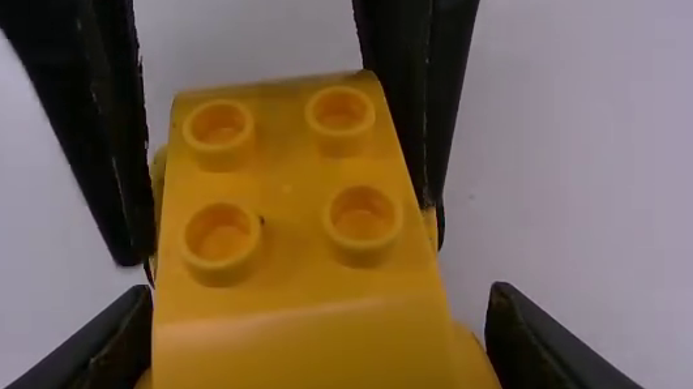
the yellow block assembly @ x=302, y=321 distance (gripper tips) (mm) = 35
